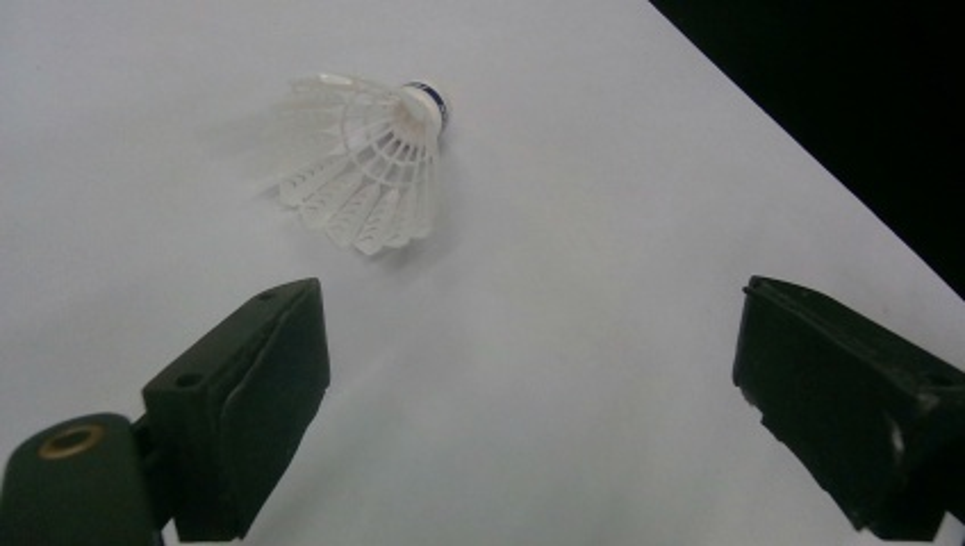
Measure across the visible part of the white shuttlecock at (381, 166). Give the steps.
Real size ~ 5.7 cm
Edge pixels: (290, 159), (432, 171)
Size in the image = sqrt((432 - 290)**2 + (171 - 159)**2) = 143 px
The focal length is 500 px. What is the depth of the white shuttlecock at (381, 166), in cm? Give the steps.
Depth = focal length * real size / size in the image = 500 * 5.7 / 143 = 19.9 cm
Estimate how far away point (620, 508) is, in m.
0.176
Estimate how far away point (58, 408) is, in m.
0.129
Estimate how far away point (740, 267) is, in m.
0.266
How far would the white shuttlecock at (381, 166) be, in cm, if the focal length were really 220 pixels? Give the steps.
Depth = focal length * real size / size in the image = 220 * 5.7 / 143 = 8.8 cm
